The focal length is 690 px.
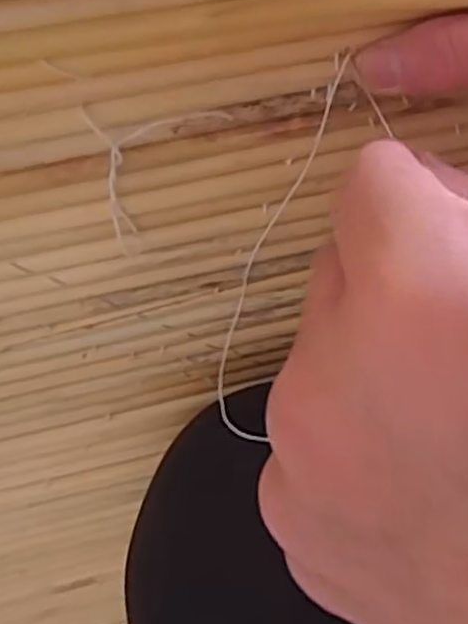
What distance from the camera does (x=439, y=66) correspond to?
169 millimetres

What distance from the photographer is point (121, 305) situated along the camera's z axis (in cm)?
24.0

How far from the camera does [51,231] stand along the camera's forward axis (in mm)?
212

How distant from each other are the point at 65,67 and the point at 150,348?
0.116 meters

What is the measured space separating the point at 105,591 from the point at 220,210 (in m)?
0.238

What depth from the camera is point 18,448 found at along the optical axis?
0.936ft

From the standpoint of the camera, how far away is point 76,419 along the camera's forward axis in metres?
0.279

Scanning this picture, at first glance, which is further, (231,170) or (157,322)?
(157,322)

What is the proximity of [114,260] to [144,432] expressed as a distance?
0.091 meters

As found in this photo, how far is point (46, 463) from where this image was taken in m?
0.296

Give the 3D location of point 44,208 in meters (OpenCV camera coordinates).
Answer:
(-0.055, -0.032, 0.205)

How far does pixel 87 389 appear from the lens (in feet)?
0.882

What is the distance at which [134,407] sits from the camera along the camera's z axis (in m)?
0.279

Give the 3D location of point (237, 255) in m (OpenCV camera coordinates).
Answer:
(0.001, -0.020, 0.231)

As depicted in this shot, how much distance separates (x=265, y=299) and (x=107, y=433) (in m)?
0.086

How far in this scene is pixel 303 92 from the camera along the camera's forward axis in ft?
0.617

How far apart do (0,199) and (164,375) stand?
9.8 cm

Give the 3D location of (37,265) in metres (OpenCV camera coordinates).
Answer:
(-0.060, -0.016, 0.221)

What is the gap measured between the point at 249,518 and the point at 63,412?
0.078 meters
